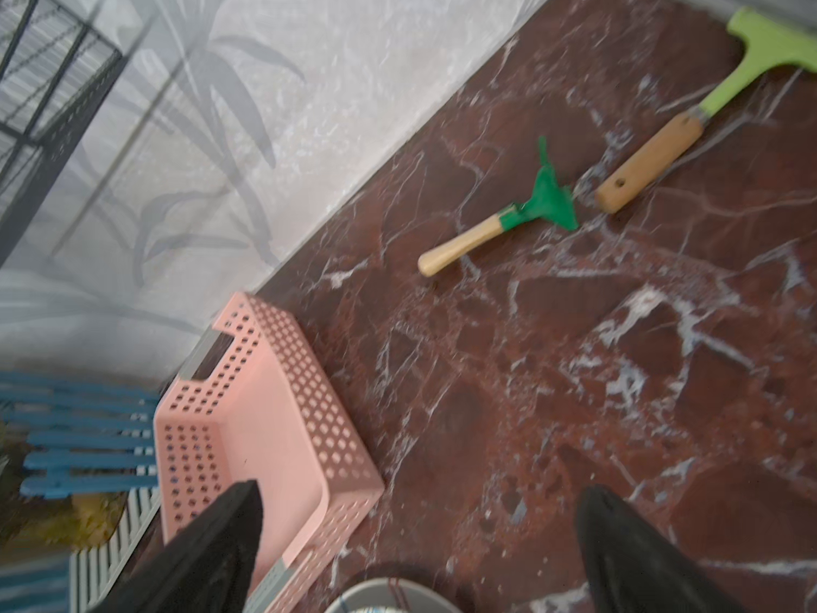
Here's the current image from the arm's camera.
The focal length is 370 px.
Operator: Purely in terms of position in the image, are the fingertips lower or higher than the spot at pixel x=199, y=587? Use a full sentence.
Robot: In the image, the fingertips appear higher than the spot at pixel x=199, y=587.
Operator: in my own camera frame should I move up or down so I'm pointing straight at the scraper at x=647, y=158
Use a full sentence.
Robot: In the wrist camera frame, the gripper points at the scraper at x=647, y=158 by going up.
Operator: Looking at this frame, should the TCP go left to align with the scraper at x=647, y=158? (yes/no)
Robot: No
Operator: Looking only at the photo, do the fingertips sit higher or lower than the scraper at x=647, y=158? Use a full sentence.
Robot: In the photo, the fingertips appear lower than the scraper at x=647, y=158.
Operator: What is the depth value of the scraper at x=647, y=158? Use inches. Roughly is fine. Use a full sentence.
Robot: The camera's distance to the scraper at x=647, y=158 comes out to 11 in.
